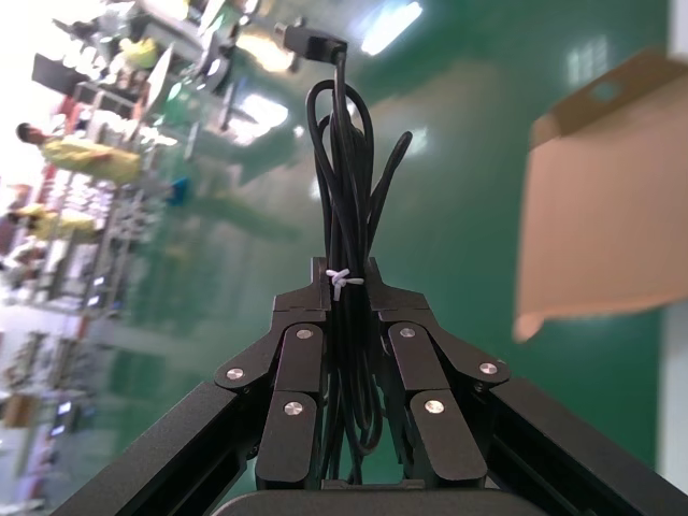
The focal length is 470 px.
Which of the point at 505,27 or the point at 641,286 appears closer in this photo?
the point at 641,286

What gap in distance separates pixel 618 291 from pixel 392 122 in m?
0.59

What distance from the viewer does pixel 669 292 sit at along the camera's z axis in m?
0.43

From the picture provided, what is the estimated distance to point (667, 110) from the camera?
1.573 ft

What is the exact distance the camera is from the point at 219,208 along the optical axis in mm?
1652

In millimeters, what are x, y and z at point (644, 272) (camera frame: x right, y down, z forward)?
(278, 14, 450)

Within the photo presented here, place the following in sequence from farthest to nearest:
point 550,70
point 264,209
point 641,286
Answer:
point 264,209
point 550,70
point 641,286

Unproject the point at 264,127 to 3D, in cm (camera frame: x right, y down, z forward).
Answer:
(-26.3, -43.1, 153.3)

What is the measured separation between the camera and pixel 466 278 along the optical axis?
0.67 metres

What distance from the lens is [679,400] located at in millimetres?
435

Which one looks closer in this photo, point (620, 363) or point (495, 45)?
point (620, 363)

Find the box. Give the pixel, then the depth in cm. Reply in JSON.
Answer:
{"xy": [629, 192], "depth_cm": 48.3}

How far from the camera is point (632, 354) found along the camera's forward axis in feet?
1.56

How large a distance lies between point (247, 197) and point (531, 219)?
3.424ft

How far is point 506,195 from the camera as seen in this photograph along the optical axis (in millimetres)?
657

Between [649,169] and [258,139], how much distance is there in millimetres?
1260

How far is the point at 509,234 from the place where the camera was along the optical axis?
63.2 centimetres

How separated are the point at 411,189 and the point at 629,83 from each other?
0.38 m
